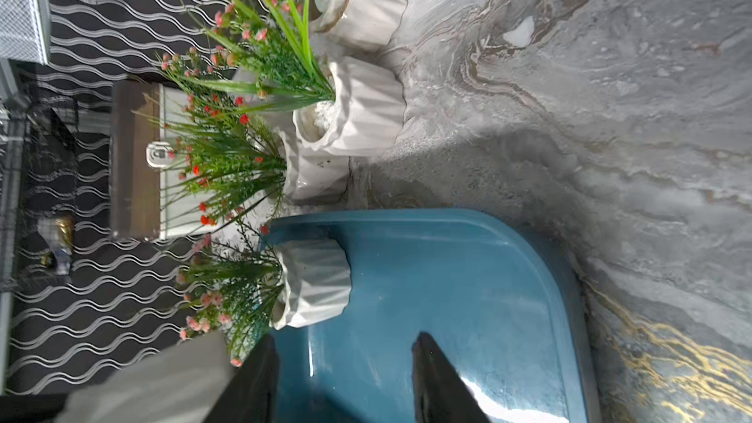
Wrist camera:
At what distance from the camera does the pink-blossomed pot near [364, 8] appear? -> About 0.292 m.
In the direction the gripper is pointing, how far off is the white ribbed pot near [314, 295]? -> About 0.188 m.
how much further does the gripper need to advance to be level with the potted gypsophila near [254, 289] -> About 0.193 m.
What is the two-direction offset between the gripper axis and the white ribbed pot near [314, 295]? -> Left 0.038 m / down 0.174 m.
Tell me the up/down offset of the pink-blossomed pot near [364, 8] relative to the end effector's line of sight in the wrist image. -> Up 0.084 m.
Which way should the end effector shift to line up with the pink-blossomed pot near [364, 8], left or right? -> Right.
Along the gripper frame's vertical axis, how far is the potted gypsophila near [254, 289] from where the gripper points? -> Down 0.171 m.
